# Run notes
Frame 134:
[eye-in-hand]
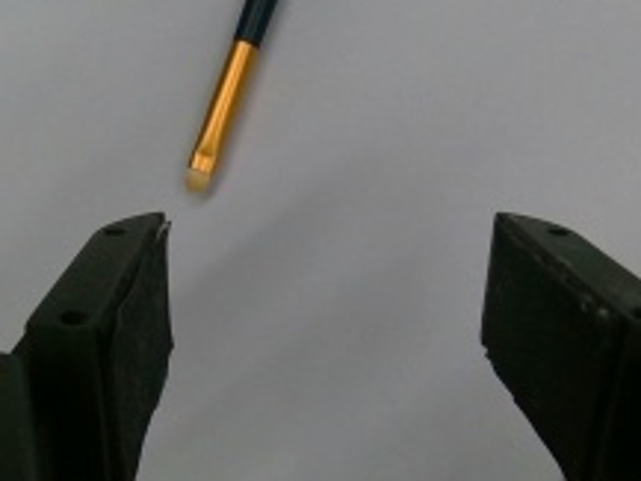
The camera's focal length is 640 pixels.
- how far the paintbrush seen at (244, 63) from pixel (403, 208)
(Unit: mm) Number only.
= 56
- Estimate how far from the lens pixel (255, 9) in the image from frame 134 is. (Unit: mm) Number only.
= 168
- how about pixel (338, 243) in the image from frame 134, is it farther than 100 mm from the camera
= Yes
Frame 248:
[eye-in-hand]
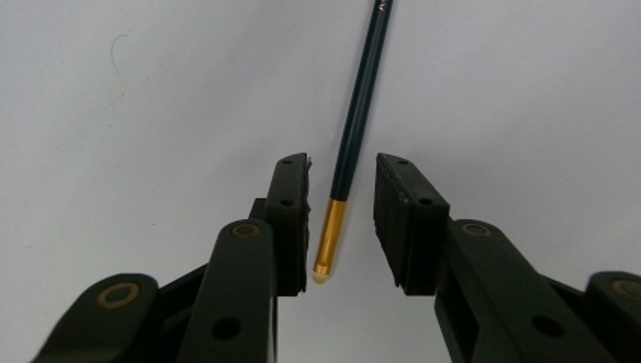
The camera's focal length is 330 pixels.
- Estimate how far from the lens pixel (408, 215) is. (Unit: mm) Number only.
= 78
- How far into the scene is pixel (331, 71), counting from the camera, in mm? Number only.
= 128
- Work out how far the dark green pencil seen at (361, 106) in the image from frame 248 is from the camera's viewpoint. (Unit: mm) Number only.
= 127
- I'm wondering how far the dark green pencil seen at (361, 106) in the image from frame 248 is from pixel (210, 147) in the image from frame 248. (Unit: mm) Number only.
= 66
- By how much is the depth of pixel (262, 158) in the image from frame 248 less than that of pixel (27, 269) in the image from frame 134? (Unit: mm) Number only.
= 31
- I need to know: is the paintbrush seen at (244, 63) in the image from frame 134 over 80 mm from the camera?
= Yes
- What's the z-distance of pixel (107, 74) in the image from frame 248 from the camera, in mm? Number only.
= 139
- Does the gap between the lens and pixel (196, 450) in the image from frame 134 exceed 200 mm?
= No
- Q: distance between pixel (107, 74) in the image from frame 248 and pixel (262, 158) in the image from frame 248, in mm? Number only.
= 75
